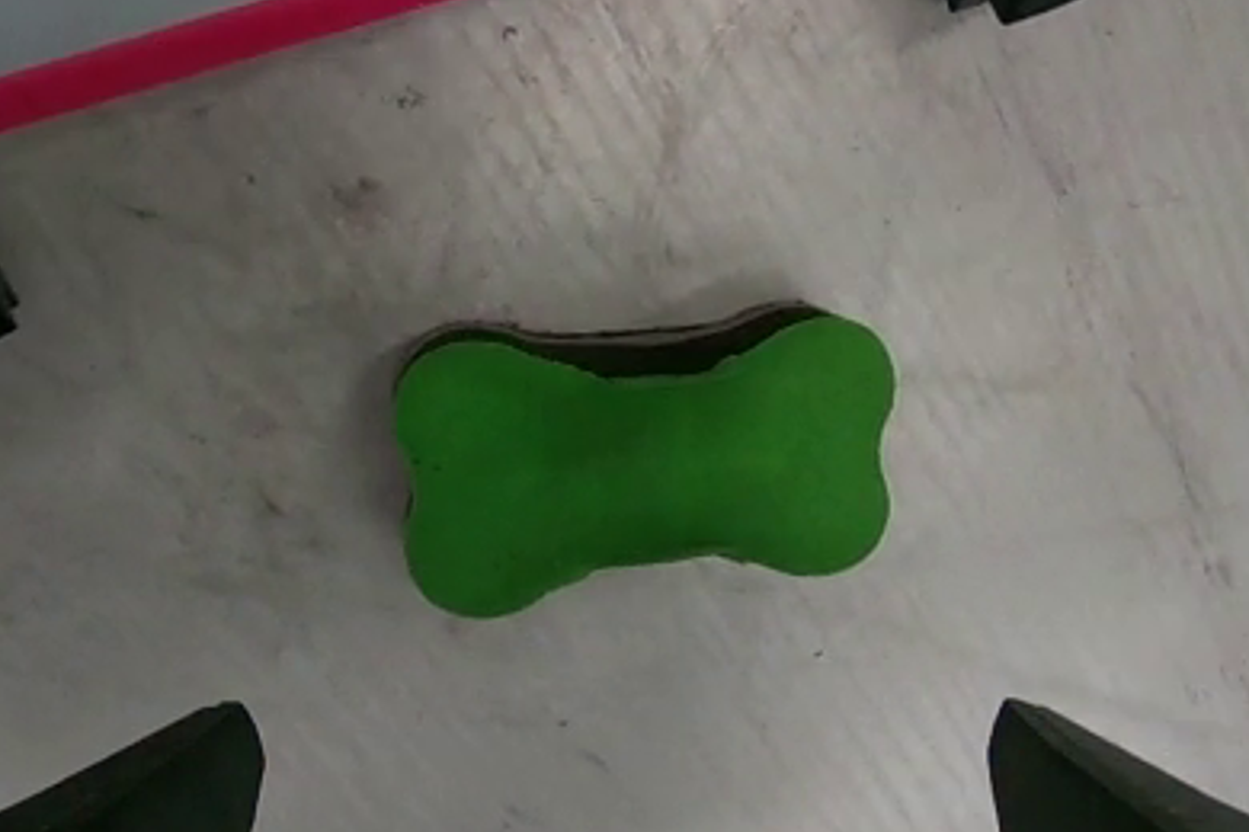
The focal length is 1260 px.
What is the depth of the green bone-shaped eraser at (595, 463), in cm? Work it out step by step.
True span: about 6.9 cm
Edges: (407, 476), (877, 444)
Apparent span = sqrt((877 - 407)^2 + (476 - 444)^2) = 471 px
Distance from the camera = focal length * true span / apparent span = 1260 * 6.9 / 471 = 18.5 cm
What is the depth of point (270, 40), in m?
0.140
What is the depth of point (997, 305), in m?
0.202
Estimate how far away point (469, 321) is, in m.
0.185
